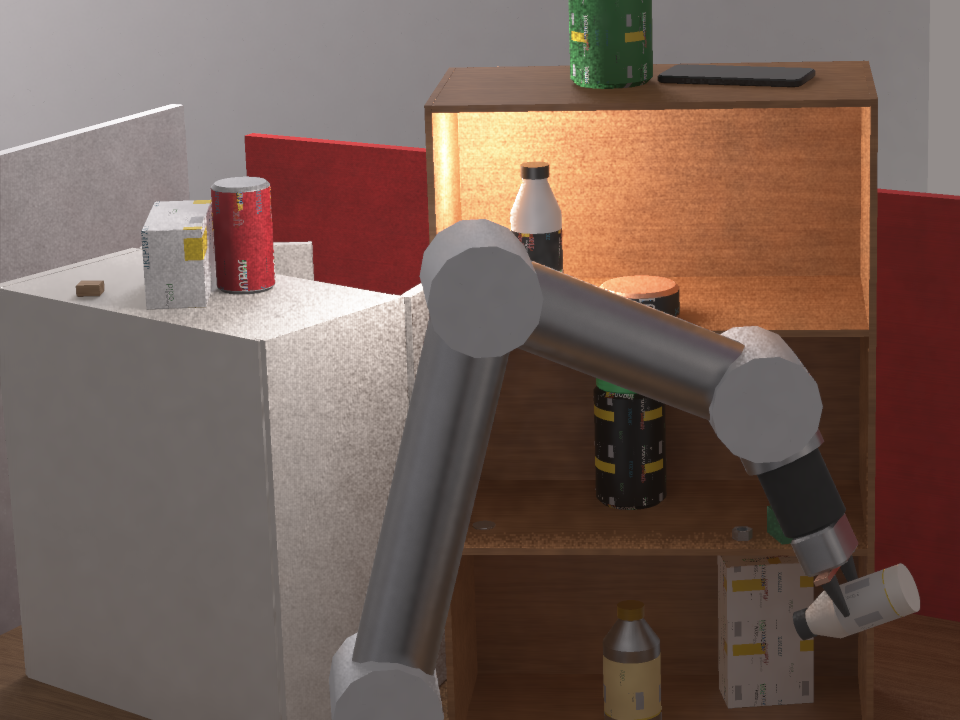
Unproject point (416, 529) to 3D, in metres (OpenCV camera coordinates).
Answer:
(-0.061, 0.162, 2.529)

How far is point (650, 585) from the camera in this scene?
3.054 metres

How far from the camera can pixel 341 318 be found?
2850 mm

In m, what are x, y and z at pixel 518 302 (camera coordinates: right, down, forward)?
(0.036, -0.053, 2.456)

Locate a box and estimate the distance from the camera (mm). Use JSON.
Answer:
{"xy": [763, 631], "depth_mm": 2959}

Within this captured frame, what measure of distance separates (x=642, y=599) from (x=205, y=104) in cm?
315.8

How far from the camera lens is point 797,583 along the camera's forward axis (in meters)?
2.948

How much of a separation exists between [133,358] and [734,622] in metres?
0.727

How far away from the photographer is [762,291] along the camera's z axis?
2.875 m

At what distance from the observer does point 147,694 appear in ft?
9.907

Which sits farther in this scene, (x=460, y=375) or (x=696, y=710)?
(x=696, y=710)

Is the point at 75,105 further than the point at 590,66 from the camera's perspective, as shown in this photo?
Yes

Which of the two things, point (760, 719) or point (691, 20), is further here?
point (691, 20)

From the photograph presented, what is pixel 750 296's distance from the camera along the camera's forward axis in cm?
285.6

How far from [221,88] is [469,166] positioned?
315.4 cm

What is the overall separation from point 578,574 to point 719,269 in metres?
0.397

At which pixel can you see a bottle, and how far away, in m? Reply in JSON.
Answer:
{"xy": [631, 666], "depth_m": 2.901}

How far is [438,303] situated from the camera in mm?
2450

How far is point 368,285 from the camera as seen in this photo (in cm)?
357.7
